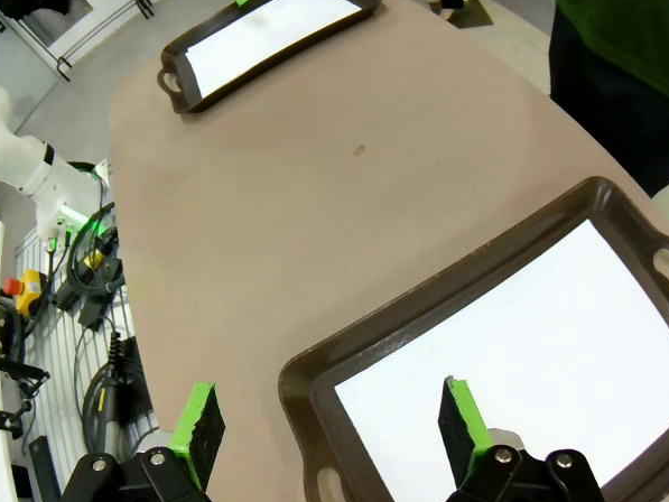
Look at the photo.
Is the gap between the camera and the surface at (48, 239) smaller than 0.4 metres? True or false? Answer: False.
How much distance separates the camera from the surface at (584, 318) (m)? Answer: 0.314 metres from the camera.
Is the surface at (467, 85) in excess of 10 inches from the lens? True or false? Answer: True.
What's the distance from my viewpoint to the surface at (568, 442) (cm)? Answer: It's roughly 27.4 centimetres from the lens.
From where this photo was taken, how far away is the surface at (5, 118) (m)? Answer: The surface at (5, 118) sits about 0.561 metres away.
